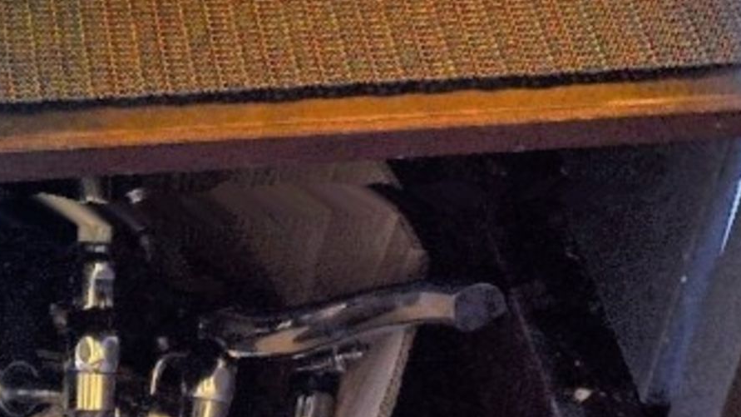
### What's the range from the camera to the tap lever handle seen at (353, 319)? Roughly is fine. Tell me briefly.
Roughly 5 feet from the viewpoint.

### From the camera, how far is pixel (689, 108)? Roughly is fine. Tell me briefly.
Maybe 4 feet.

### Which of pixel (270, 380) and pixel (716, 60) is the camera farther from? Tell me briefly.
Pixel (270, 380), I'd say.

### Estimate the distance from the camera to pixel (345, 191). Roughly is fine. Tell me briefly.
Depth: 5 feet.

